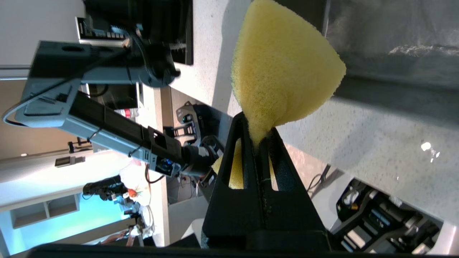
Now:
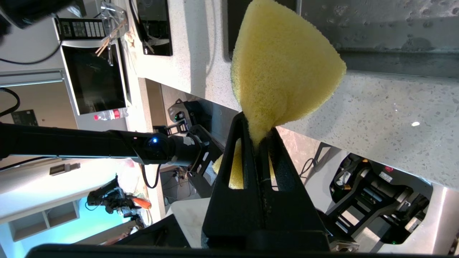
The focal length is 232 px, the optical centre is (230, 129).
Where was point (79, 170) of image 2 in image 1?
[83, 164]
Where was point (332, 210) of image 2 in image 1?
[339, 230]
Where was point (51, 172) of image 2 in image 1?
[56, 164]
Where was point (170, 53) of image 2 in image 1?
[190, 63]
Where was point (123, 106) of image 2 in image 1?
[135, 106]
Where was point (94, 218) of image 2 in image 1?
[93, 211]
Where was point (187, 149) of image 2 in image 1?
[201, 160]
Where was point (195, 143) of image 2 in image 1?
[209, 155]
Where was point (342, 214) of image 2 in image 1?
[349, 234]
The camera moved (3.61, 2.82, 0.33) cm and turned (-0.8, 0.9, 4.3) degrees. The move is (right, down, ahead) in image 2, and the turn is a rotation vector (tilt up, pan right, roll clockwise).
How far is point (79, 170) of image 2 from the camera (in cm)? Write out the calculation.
Same point in image 1: (83, 164)
Lens distortion: small
Without the rotation = (83, 164) rotated by (0.8, -0.9, -4.3) degrees = (81, 172)
Shift in x = 81 - 79 = 2 px, too small to triangulate
Depth ≈ 308.1 cm
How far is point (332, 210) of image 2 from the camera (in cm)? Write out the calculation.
Same point in image 1: (339, 230)
Lens distortion: small
Without the rotation = (339, 230) rotated by (0.8, -0.9, -4.3) degrees = (341, 217)
Shift in x = 341 - 332 = 9 px, too small to triangulate
Depth ≈ 90.0 cm
